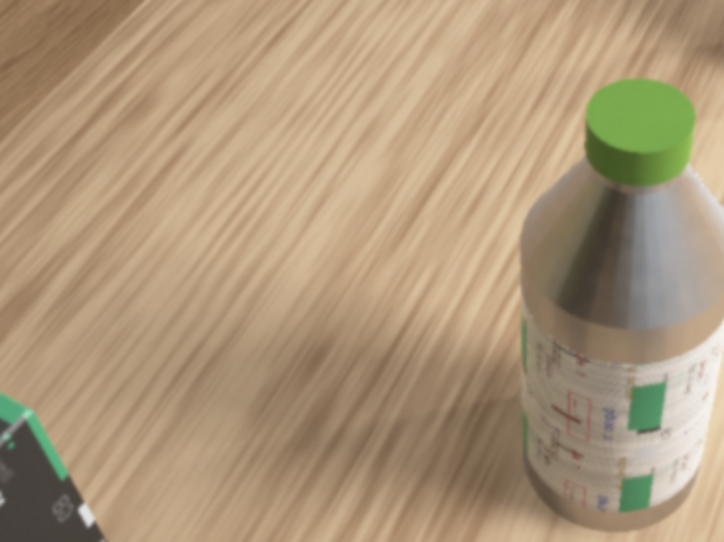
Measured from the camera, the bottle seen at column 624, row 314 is 33.1 centimeters away.
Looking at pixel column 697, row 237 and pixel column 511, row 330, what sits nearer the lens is pixel column 697, row 237.
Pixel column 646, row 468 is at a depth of 39.1 centimeters.
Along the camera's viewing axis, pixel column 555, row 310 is 34.3 centimeters out.
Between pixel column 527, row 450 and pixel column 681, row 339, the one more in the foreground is pixel column 681, row 339.
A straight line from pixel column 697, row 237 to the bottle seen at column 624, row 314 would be 3.0 centimeters long.
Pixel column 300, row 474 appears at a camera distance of 45.6 centimeters.
